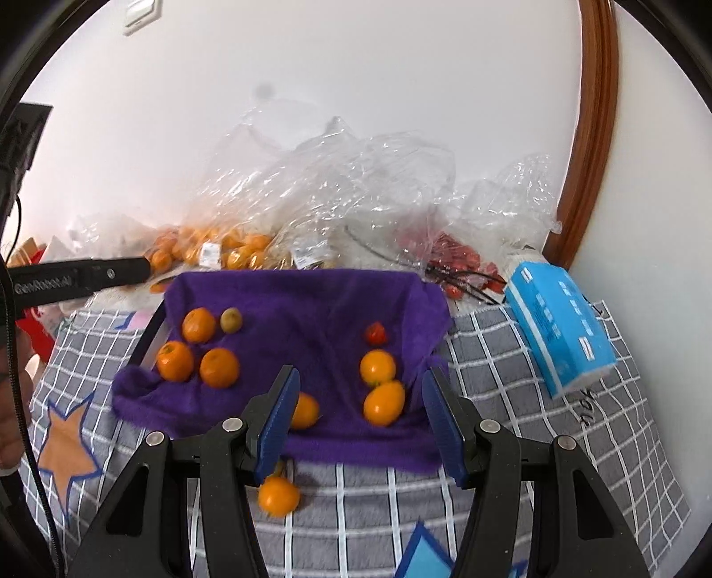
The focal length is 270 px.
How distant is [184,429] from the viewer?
181 mm

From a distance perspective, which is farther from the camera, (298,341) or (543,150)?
(543,150)

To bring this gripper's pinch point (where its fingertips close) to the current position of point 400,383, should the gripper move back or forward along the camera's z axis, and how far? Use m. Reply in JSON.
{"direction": "forward", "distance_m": 0.101}

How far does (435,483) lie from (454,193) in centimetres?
39.2

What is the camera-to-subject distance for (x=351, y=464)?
19.8 centimetres

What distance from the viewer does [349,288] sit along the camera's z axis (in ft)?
1.036

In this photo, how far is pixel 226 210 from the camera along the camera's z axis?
358 millimetres

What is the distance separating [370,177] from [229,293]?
0.225 metres

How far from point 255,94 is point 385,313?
37.3 centimetres

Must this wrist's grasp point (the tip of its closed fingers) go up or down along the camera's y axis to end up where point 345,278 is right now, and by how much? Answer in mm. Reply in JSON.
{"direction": "up", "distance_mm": 64}

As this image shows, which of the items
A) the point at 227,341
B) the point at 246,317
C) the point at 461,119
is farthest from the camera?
the point at 461,119

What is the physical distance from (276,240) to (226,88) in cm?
27.0

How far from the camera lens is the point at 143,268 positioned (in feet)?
0.469

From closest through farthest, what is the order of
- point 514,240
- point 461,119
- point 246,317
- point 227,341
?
point 227,341 < point 246,317 < point 461,119 < point 514,240

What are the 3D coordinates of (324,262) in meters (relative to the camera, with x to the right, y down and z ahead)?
(-0.047, -0.052, 0.357)

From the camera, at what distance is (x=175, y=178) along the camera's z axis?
0.376 metres

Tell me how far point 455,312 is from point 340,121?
315 mm

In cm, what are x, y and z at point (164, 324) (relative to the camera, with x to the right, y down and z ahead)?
(-24.9, 2.9, 28.3)

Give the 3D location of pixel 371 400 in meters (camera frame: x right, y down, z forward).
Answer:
(0.009, 0.081, 0.217)

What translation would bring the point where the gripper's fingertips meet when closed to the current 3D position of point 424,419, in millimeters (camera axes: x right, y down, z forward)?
(53, 62, 84)

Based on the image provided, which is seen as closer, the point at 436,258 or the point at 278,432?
the point at 278,432

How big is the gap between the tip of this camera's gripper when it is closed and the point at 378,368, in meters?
0.111

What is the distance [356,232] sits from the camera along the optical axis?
32.2cm

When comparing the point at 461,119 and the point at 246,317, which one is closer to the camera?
the point at 246,317

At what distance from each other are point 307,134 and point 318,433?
395 millimetres

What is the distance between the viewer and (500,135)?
0.347 metres

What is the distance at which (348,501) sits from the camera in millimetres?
175
